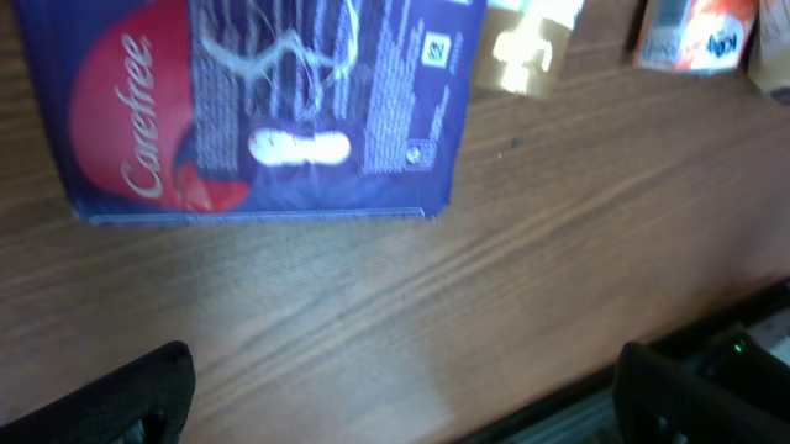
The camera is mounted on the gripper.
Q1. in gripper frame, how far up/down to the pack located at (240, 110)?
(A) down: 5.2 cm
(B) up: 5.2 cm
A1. (B) up: 5.2 cm

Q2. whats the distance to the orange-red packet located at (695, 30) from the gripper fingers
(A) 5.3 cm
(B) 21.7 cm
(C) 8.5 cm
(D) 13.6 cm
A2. (B) 21.7 cm

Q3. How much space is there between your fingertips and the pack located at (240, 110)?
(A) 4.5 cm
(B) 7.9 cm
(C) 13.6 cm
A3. (B) 7.9 cm

